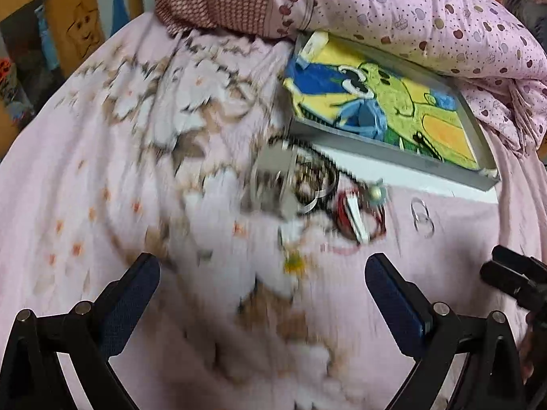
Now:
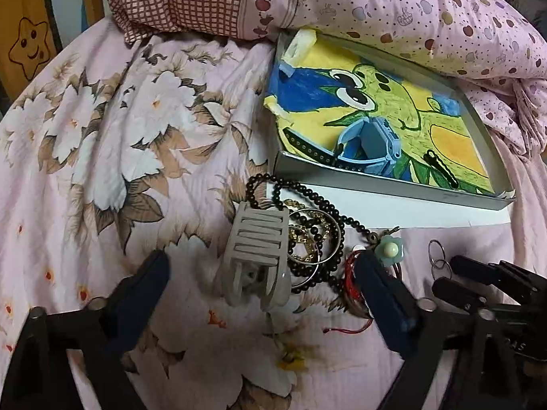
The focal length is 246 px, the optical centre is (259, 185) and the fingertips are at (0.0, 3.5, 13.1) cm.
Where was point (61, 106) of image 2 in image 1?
[118, 77]
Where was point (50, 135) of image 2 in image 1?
[112, 97]
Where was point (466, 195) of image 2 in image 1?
[446, 165]
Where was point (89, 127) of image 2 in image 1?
[145, 93]
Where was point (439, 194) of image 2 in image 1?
[422, 162]
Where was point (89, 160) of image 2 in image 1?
[148, 115]
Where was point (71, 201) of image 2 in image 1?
[133, 142]
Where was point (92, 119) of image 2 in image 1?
[148, 88]
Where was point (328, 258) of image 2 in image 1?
[326, 194]
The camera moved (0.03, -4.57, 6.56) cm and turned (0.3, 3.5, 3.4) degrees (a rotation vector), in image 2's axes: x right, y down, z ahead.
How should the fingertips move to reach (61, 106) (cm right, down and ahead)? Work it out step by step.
Same point in image 1: (118, 77)
Lens distortion: too large to triangulate
Estimated depth ≈ 18.9 cm
Right of the camera ≈ -21.1 cm
Down from the camera ≈ -8.5 cm
From the fingertips = (right, down, depth) - fingertips = (-21.1, -8.5, 18.9) - (0.0, 3.5, 13.1) = (-21.1, -12.0, 5.8) cm
If I closed now, would that point be between the fingertips? no
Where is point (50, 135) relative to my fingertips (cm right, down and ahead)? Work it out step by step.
Same point in image 1: (112, 97)
Lens distortion: too large to triangulate
Estimated depth ≈ 16.9 cm
Right of the camera ≈ -20.1 cm
Down from the camera ≈ -4.8 cm
From the fingertips = (right, down, depth) - fingertips = (-20.1, -4.8, 16.9) - (0.0, 3.5, 13.1) = (-20.1, -8.3, 3.8) cm
If I closed now, would that point be between the fingertips? no
